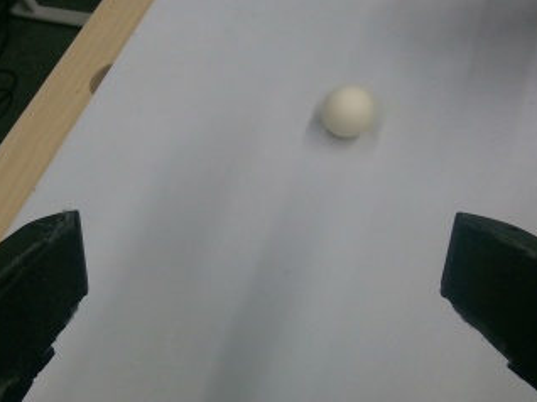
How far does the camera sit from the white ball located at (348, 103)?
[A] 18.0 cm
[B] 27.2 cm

[B]

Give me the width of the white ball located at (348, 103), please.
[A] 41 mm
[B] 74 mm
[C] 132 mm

[A]

